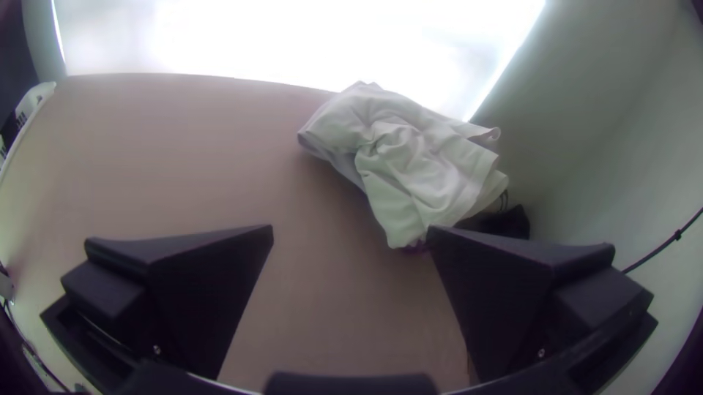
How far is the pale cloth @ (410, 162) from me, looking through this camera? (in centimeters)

about 32.0 cm

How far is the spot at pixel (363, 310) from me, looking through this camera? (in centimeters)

about 30.0 cm

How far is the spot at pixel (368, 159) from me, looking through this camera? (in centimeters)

about 34.1 cm

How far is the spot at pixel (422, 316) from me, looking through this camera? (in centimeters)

about 30.8 cm

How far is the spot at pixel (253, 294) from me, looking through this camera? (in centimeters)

about 27.7 cm

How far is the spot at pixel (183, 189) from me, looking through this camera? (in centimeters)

about 33.3 cm

